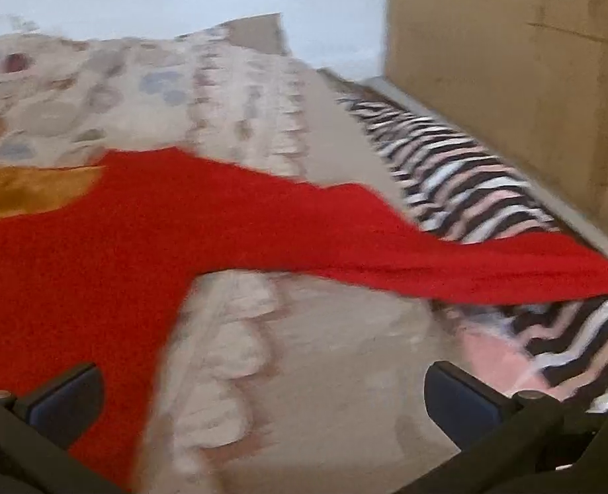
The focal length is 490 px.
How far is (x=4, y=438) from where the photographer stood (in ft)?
0.219

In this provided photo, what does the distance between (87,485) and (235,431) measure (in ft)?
0.523

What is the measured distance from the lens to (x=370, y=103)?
903 millimetres

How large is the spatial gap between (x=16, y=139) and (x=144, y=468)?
1.457ft

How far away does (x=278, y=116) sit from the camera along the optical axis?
1.876ft

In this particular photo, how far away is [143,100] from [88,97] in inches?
2.85

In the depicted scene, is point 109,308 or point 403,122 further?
point 403,122

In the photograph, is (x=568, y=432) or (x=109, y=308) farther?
(x=109, y=308)

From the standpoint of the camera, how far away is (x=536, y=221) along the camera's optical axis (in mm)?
463

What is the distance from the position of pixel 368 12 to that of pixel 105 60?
100.7 cm

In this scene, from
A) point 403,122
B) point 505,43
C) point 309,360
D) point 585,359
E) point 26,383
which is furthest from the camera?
point 505,43

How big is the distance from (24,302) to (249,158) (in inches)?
11.03

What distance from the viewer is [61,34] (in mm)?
1249

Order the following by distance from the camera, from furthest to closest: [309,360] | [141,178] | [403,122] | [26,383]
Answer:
[403,122] → [141,178] → [309,360] → [26,383]

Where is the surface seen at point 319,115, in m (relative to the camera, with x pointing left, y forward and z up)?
(-0.021, 0.602, 0.163)

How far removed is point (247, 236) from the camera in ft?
1.186

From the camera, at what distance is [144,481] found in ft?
0.589

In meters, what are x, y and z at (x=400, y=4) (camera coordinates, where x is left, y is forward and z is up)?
(-0.287, 1.286, 0.691)

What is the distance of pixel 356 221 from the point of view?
39.6 cm

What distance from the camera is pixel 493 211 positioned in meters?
0.489

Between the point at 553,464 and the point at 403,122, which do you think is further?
the point at 403,122

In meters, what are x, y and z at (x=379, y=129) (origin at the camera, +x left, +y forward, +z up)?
(-0.116, 0.736, 0.177)

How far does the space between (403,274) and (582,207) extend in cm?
48.3
